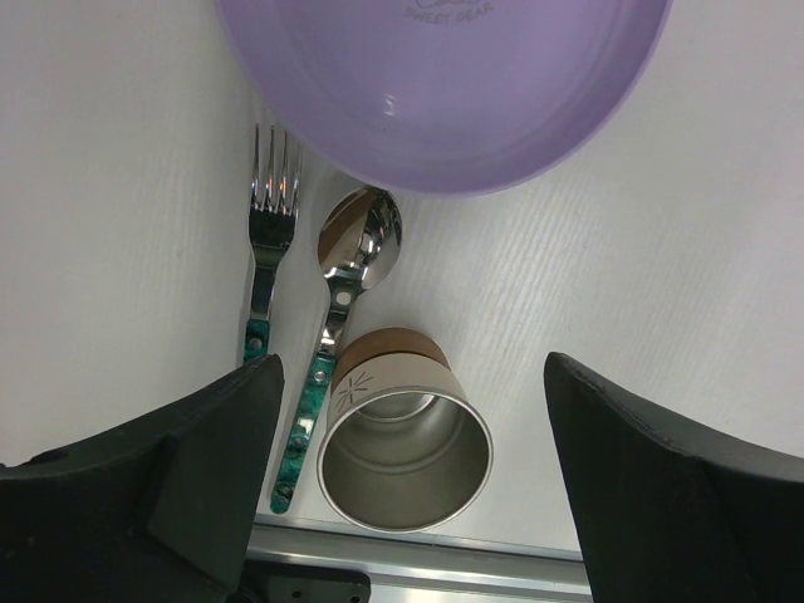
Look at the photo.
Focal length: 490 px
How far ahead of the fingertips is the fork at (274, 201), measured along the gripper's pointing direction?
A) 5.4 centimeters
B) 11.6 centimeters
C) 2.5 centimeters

B

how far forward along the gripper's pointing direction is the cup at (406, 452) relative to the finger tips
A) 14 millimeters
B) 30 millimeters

B

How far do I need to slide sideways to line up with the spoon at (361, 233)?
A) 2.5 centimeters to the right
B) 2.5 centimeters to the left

B

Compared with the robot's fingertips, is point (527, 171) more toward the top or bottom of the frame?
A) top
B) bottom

A

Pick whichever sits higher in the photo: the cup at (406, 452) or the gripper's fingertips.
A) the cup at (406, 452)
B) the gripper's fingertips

B

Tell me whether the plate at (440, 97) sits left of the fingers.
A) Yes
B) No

B

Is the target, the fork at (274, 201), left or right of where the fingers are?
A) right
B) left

B

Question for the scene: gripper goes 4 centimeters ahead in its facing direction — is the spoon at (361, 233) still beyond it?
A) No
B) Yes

B

